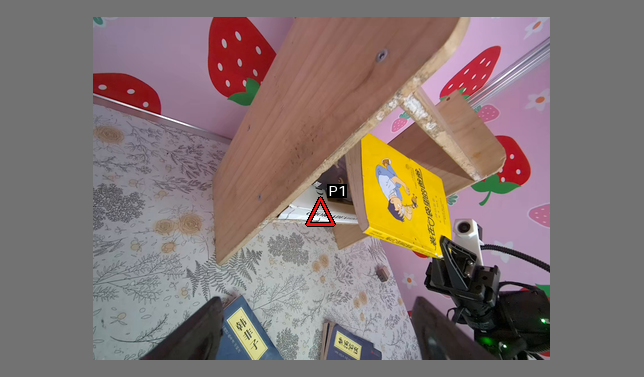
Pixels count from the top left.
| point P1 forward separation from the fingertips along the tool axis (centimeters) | 19.5 |
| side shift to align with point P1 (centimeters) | 0.5 to the right |
